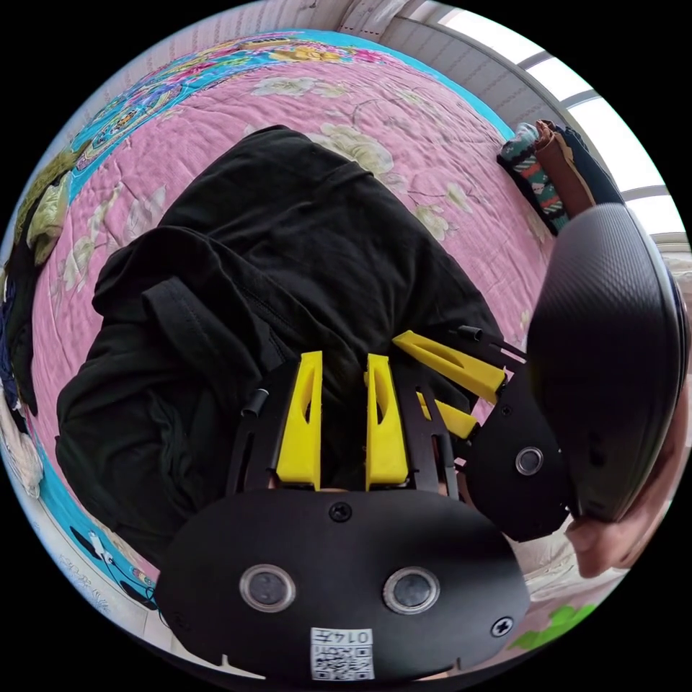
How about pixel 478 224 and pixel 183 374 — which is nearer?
pixel 183 374

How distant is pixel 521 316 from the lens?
308 mm

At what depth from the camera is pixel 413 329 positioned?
8.31 inches

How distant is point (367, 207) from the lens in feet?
0.63

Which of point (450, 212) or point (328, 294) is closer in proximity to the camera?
point (328, 294)

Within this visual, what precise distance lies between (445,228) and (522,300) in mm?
224

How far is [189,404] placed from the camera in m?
0.16

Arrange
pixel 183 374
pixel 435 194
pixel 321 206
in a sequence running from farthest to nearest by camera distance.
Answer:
1. pixel 435 194
2. pixel 321 206
3. pixel 183 374

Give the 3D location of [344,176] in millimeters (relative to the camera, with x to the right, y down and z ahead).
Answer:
(-6, -203, 179)

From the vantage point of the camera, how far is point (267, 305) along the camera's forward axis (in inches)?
6.80

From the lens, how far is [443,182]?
0.822 ft

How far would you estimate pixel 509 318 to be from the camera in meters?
0.30

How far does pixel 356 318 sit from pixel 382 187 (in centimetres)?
17.1

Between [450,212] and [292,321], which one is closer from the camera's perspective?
[292,321]

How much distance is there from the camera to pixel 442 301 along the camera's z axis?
0.710 feet

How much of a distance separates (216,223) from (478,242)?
0.38m

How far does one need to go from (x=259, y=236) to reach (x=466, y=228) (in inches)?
11.98

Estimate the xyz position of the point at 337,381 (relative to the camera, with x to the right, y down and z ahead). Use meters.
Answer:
(-0.012, 0.026, 0.190)

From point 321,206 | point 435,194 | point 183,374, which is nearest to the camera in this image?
point 183,374

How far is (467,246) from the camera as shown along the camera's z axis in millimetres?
259

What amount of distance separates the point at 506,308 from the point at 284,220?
1.214 feet

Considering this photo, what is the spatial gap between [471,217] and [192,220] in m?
0.41

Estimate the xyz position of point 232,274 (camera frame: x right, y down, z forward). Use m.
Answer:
(-0.106, -0.071, 0.157)
